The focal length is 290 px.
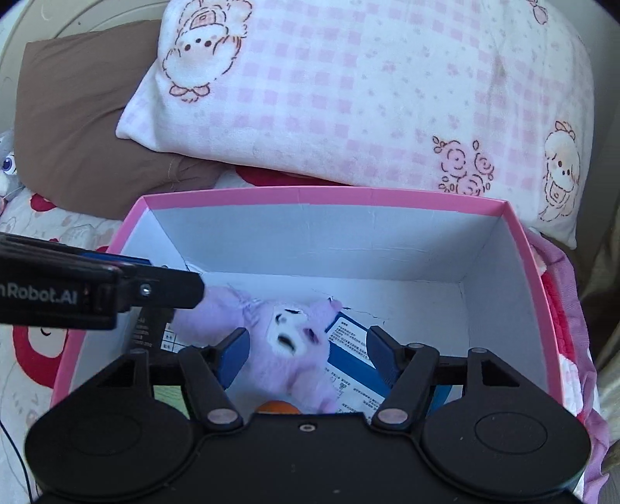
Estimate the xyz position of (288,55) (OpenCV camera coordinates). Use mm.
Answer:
(-19, -222, 241)

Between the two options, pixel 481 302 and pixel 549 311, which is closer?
pixel 549 311

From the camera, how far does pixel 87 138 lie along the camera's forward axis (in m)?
0.308

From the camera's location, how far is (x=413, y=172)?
29.2 centimetres

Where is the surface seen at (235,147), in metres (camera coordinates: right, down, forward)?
(-0.076, -0.129, 0.283)

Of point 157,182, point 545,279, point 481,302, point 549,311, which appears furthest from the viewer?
point 157,182

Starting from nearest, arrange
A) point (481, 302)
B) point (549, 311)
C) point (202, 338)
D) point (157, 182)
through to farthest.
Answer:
point (549, 311) < point (202, 338) < point (481, 302) < point (157, 182)

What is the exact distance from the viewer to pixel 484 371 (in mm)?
77

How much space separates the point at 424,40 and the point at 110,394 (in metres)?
0.377

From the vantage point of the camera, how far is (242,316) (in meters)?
0.174

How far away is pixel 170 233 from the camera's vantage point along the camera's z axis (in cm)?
23.5

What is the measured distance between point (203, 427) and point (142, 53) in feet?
1.516

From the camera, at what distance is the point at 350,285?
26.0 centimetres

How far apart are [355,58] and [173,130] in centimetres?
21.2

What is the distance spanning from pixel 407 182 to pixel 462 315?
157mm

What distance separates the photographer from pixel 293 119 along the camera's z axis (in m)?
0.270

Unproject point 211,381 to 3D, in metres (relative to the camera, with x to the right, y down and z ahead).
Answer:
(-0.026, 0.031, 0.072)

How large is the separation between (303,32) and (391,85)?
0.111m

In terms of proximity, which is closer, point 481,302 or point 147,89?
point 481,302

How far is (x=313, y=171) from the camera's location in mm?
311

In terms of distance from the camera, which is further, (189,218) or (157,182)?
(157,182)

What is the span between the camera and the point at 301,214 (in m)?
0.201

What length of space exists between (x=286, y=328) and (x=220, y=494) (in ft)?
0.463
